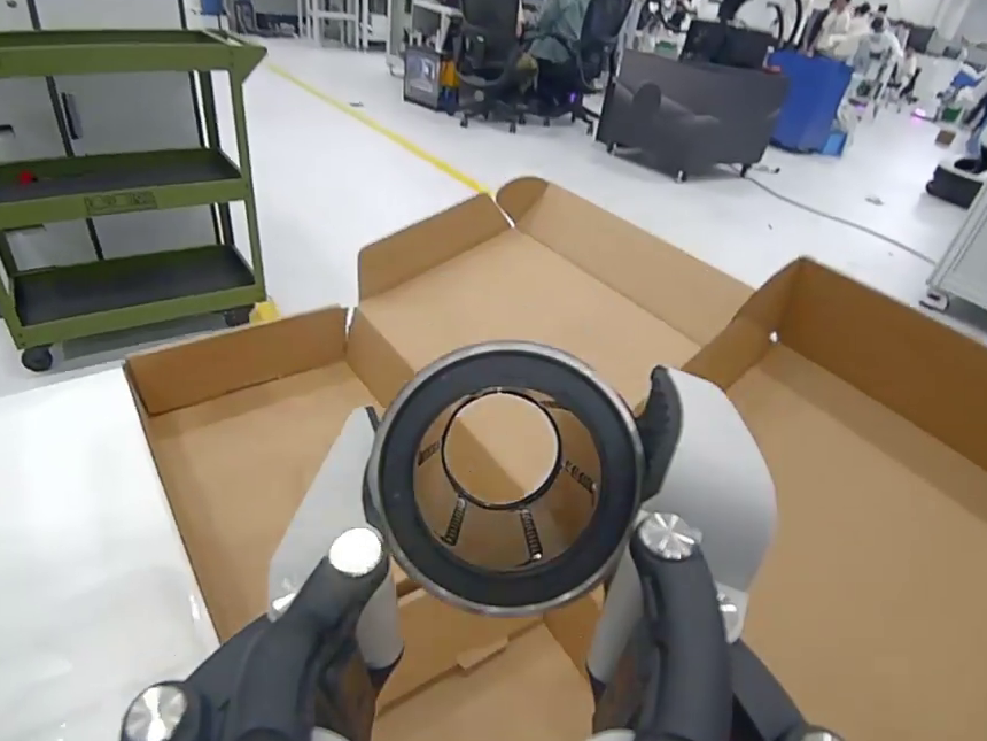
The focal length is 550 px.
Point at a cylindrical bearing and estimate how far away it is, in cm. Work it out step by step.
Position in the image: (492, 525)
Edges: (476, 610), (535, 345)
Span in pixels = sqrt((535 - 476)^2 + (610 - 345)^2) = 271 px
Physical span: about 5.0 cm
Distance = focal length * physical span / span in pixels = 550 * 5.0 / 271 = 10.1 cm
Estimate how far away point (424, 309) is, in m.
0.54
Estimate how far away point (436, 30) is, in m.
3.62
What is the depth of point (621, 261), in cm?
52.3
